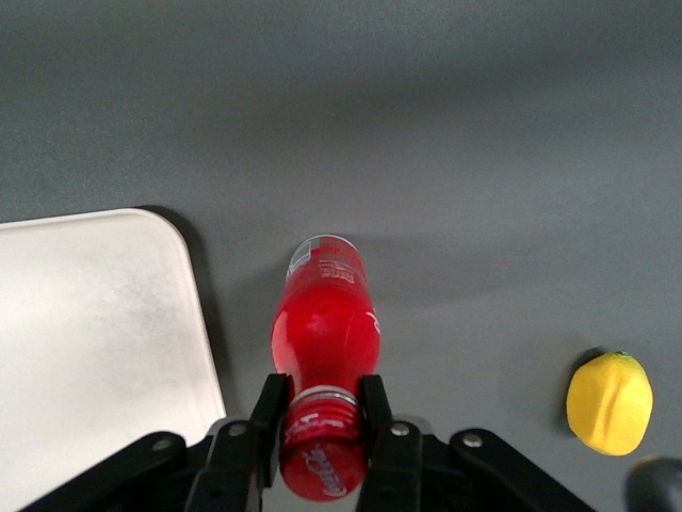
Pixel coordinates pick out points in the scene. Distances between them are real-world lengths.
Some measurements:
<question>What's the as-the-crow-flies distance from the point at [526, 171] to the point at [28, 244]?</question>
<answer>340 mm.</answer>
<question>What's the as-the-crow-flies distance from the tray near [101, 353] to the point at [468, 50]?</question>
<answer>326 mm.</answer>
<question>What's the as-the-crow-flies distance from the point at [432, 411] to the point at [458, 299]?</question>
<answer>98 mm.</answer>
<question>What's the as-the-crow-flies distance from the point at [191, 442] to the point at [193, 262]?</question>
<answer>146 mm.</answer>
